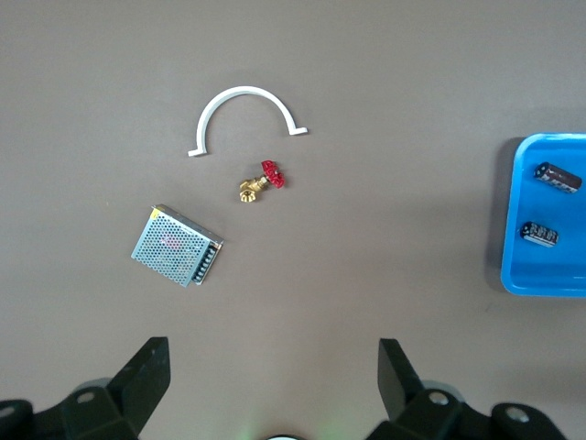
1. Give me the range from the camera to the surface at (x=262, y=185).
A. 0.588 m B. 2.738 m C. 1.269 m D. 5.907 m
A.
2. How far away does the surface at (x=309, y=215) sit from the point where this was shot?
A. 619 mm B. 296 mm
A.
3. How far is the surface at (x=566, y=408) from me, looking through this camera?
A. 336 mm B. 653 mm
B.
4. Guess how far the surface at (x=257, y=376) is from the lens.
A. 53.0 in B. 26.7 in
B.
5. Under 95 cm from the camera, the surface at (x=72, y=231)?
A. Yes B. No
A.
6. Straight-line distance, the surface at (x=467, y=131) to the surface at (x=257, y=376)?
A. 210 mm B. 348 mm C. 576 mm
C.
